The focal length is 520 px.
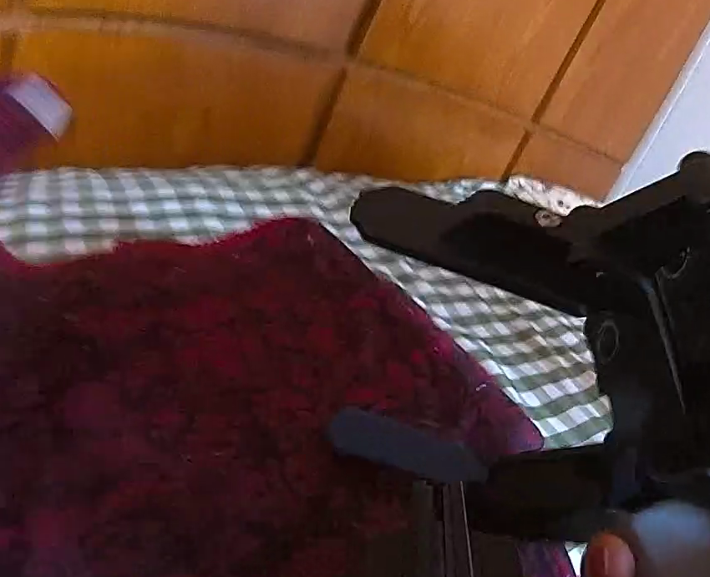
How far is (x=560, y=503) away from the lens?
146 millimetres

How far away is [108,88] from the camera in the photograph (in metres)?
0.459

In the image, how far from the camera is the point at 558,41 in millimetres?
691

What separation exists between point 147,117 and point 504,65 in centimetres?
48.7

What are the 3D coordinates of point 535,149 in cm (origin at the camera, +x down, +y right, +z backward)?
(-24.7, 29.8, -83.2)

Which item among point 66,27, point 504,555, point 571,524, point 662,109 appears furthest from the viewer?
point 662,109

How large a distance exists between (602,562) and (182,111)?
1.820ft

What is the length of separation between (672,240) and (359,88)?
586 millimetres

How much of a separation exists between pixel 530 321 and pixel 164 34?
0.471 meters

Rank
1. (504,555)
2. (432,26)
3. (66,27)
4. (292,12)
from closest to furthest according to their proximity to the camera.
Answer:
(504,555)
(66,27)
(292,12)
(432,26)

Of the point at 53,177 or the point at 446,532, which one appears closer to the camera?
the point at 446,532

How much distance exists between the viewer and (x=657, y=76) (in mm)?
835

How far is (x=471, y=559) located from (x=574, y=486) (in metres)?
0.081

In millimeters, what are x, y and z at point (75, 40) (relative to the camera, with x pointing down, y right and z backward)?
(-247, -277, -407)

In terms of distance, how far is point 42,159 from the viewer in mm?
459

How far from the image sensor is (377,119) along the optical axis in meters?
0.658

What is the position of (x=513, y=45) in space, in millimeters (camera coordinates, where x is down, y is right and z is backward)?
(-359, 209, -665)

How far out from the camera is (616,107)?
2.776 ft

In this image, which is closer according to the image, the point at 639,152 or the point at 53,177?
the point at 53,177

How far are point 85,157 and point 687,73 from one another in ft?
3.466

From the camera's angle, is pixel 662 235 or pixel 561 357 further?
pixel 561 357

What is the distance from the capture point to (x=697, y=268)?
3.24 inches

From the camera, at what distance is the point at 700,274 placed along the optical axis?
0.083 meters
